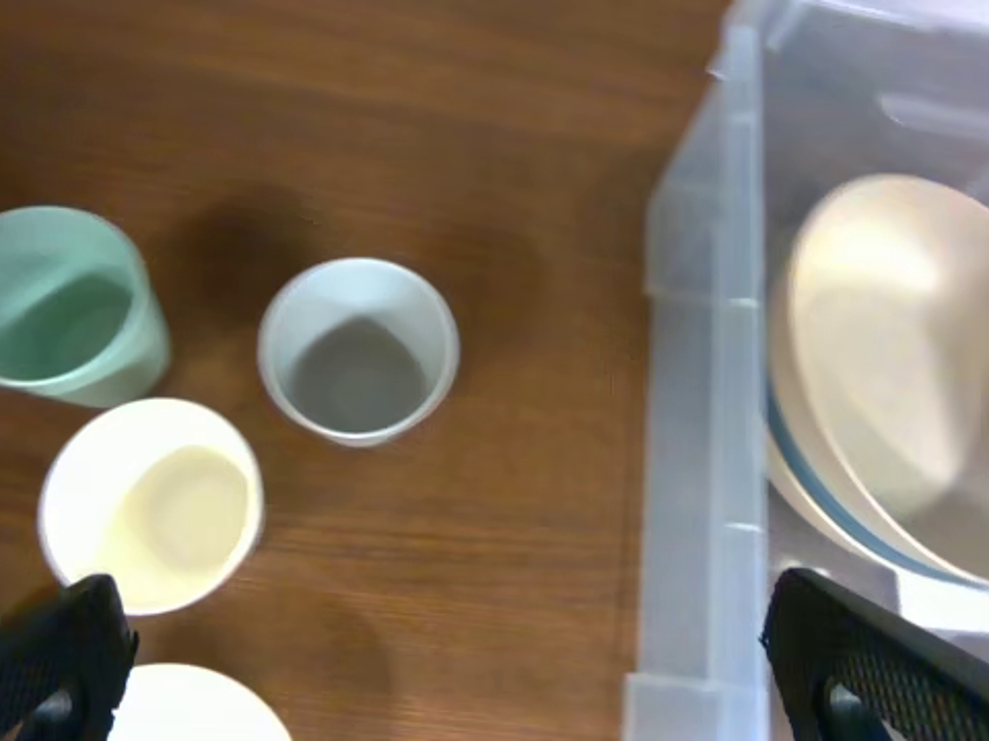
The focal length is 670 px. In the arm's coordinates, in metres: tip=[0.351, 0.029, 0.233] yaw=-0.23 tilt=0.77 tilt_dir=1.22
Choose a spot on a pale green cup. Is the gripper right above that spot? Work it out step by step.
Pale green cup: pixel (44, 318)
Where the gripper would land: (392, 590)
Gap right in the picture ~ -0.173 m
Gap up in the picture ~ 0.124 m
Picture right, in the arm's axes = (cos(yaw), sin(yaw)) = (cos(-0.23), sin(-0.23)) = (0.974, -0.228)
Picture up, in the arm's axes = (-sin(yaw), cos(yaw)) = (0.228, 0.974)
Move = gap right * picture right + gap up * picture up = -0.173 * (0.974, -0.228) + 0.124 * (0.228, 0.974) = (-0.140, 0.160) m
Target = tip + move = (0.351, 0.029) + (-0.140, 0.160) = (0.211, 0.189) m
Length of the move = sqrt((-0.140)**2 + 0.160**2) = 0.213 m
Lined up (within 0.02 m)? 0.213 >= 0.02, so no
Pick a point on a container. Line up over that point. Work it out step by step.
Container: pixel (932, 89)
Where the gripper would land: (392, 590)
Gap right in the picture ~ 0.245 m
Gap up in the picture ~ 0.231 m
Picture right, in the arm's axes = (cos(yaw), sin(yaw)) = (cos(-0.23), sin(-0.23)) = (0.974, -0.228)
Picture up, in the arm's axes = (-sin(yaw), cos(yaw)) = (0.228, 0.974)
Move = gap right * picture right + gap up * picture up = 0.245 * (0.974, -0.228) + 0.231 * (0.228, 0.974) = (0.291, 0.169) m
Target = tip + move = (0.351, 0.029) + (0.291, 0.169) = (0.642, 0.198) m
Length of the move = sqrt(0.291**2 + 0.169**2) = 0.337 m
Lined up before moving (within 0.02 m)? 0.337 >= 0.02, so no
